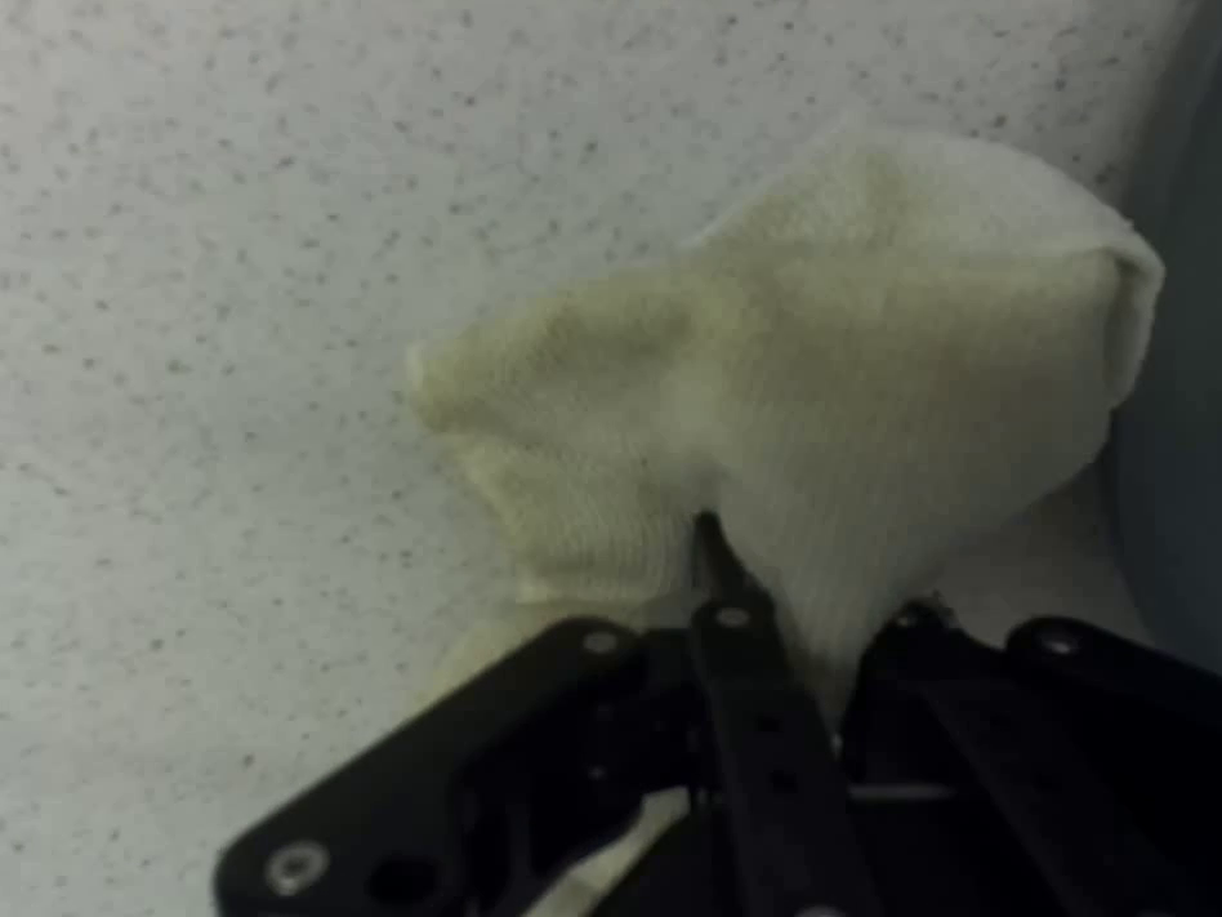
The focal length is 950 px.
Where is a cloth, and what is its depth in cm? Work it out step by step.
Position in the image: (843, 379)
Edges: (520, 579), (1154, 254)
Size in the image = √((1154 - 520)² + (579 - 254)²) = 712 px
True size ≈ 11.2 cm
Distance from the camera = focal length · true size / size in the image = 950 · 11.2 / 712 = 14.9 cm
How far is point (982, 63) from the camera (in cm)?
15.9
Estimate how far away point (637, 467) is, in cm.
15.6
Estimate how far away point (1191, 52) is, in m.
0.16
